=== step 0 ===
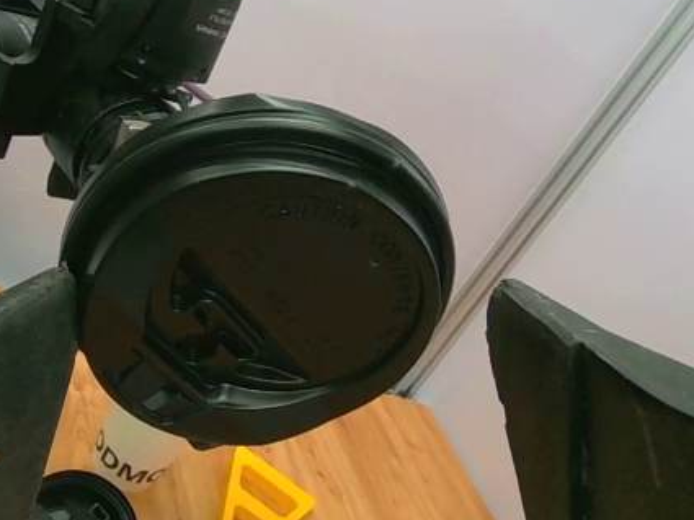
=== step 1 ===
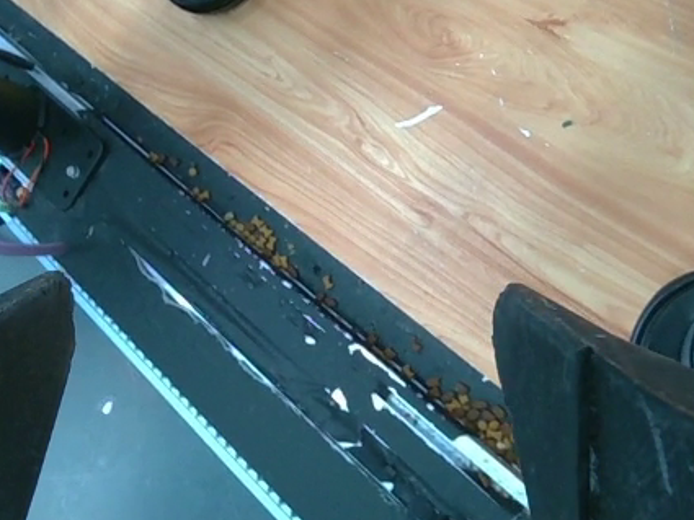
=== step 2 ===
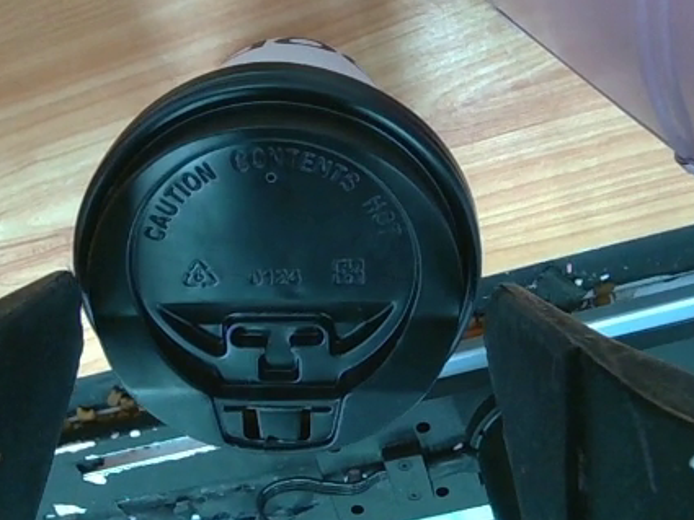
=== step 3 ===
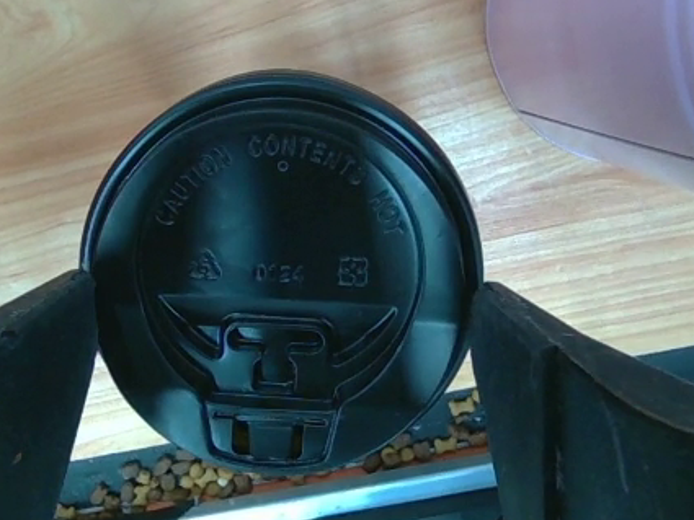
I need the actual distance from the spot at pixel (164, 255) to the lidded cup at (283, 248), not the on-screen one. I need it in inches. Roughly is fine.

around 1 inch

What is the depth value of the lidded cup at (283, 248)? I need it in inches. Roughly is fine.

around 5 inches

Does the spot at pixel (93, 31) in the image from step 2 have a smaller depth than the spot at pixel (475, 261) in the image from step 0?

yes

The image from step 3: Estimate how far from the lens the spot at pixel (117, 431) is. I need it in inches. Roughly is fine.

around 11 inches

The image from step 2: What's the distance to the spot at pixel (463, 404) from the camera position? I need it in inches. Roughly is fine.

around 12 inches

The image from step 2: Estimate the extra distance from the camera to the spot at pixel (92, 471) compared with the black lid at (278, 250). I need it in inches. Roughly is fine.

around 8 inches

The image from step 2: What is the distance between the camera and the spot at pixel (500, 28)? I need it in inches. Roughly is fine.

around 9 inches

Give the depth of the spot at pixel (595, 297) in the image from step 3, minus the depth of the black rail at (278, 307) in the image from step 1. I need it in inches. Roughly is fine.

-9 inches

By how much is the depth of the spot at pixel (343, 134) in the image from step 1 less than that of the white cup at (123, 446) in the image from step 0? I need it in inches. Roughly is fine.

4 inches

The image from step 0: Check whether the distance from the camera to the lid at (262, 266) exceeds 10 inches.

no

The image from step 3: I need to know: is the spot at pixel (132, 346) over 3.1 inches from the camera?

yes

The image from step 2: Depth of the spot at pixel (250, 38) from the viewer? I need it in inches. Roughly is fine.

around 9 inches

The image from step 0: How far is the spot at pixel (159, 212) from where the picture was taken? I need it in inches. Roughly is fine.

around 5 inches

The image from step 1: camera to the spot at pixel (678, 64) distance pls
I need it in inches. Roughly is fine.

around 16 inches

